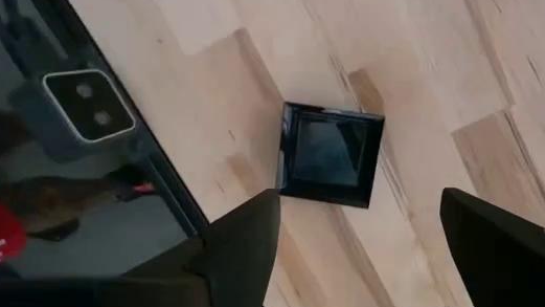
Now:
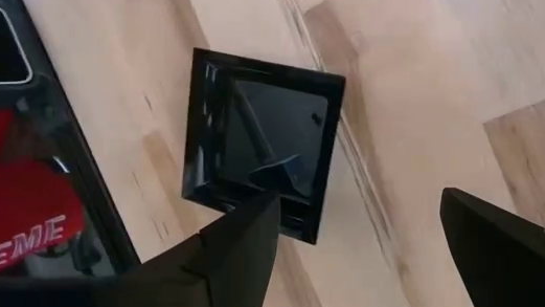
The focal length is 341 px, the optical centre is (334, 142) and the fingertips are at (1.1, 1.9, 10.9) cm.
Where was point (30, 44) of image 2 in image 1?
[124, 97]
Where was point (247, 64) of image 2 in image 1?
[320, 111]
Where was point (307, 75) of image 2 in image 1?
[360, 115]
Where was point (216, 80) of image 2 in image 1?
[296, 121]
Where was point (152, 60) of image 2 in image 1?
[233, 105]
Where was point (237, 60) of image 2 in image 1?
[314, 108]
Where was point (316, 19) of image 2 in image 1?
[355, 78]
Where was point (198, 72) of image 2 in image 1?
[286, 117]
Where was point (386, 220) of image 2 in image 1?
[400, 188]
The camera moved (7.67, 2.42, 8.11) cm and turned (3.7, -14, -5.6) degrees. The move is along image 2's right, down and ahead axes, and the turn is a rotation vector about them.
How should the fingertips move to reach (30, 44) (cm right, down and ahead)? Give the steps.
In image 1: (124, 97)
Lens distortion: small
With the camera's turn undone = (124, 97) rotated by (-3.7, 14, 5.6) degrees = (230, 109)
Parallax in x = 230 − 30 = 200 px
Pixels from centre = 230 − 334 = -104 px
Depth = (focal length × move right − pixels from centre × move ahead) / parallax = (341 × 7.67 − (-104) × 8.11) / 200 = (2615.47 − (-843.44)) / 200 = 3458.91 / 200 = 17.3 cm
Right of the camera ≈ -15.6 cm
Down from the camera ≈ -5.0 cm
From the fingertips = (right, down, depth) − fingertips = (-15.6, -5.0, 17.3) − (1.1, 1.9, 10.9) = (-16.7, -6.9, 6.4) cm
If I closed now, would that point be between the fingertips? no
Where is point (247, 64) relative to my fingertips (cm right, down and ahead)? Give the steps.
In image 1: (320, 111)
Lens distortion: small
With the camera's turn undone = (320, 111) rotated by (-3.7, 14, 5.6) degrees = (406, 136)
Parallax in x = 406 − 247 = 159 px
Pixels from centre = 406 − 334 = 72 px
Depth = (focal length × move right − pixels from centre × move ahead) / parallax = (341 × 7.67 − 72 × 8.11) / 159 = (2615.47 − 583.92) / 159 = 2031.55 / 159 = 12.8 cm
Right of the camera = (x − centre x) × depth / focal length = (247 − 334) × 12.8 / 341 = -3.3 cm
Down from the camera = (y − centre y) × depth / focal length = (64 − 142) × 12.8 / 341 = -2.9 cm
From the fingertips = (right, down, depth) − fingertips = (-3.3, -2.9, 12.8) − (1.1, 1.9, 10.9) = (-4.4, -4.8, 1.9) cm
If I closed now, would that point be between the fingertips? no
